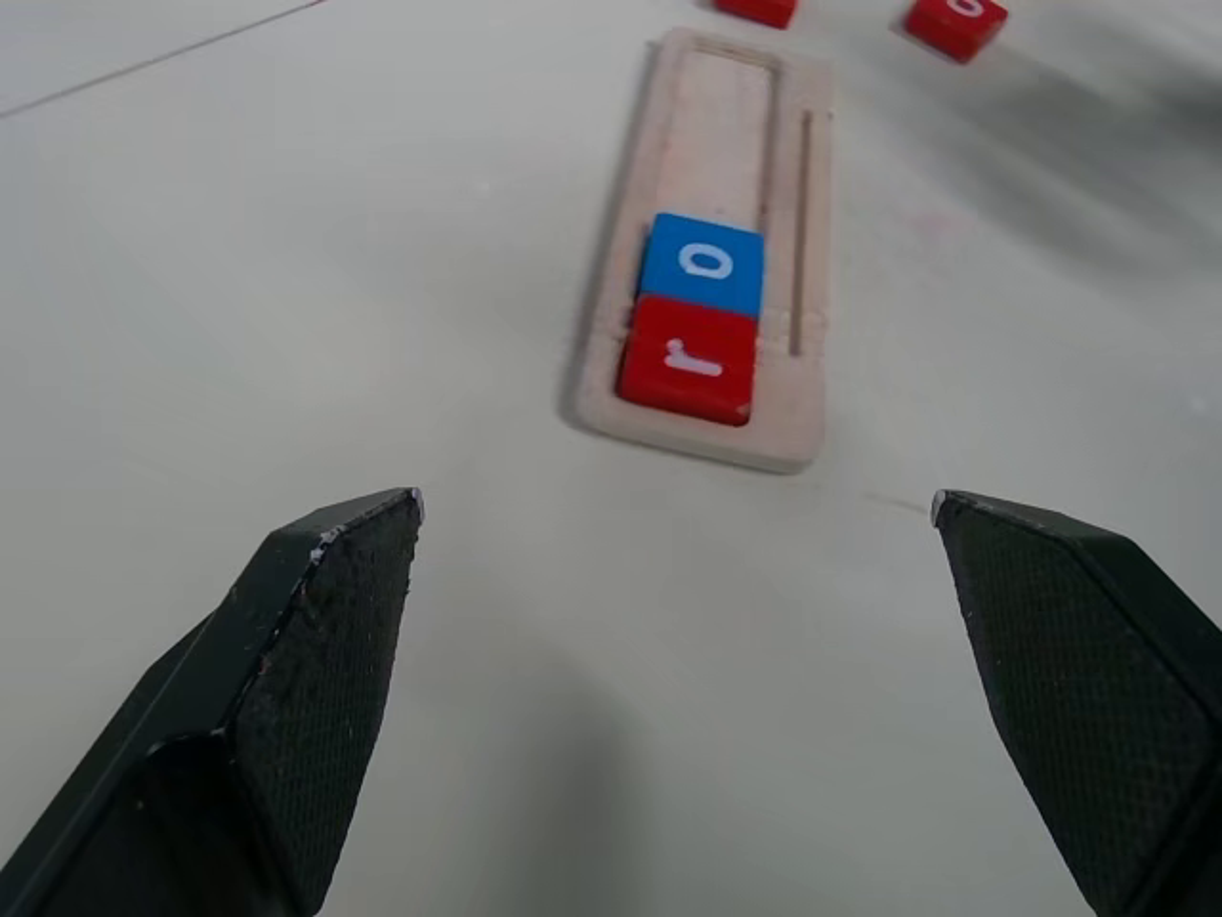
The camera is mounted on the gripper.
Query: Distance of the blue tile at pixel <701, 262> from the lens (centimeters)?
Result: 19.3 centimeters.
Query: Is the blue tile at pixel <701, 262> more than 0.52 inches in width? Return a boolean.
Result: True
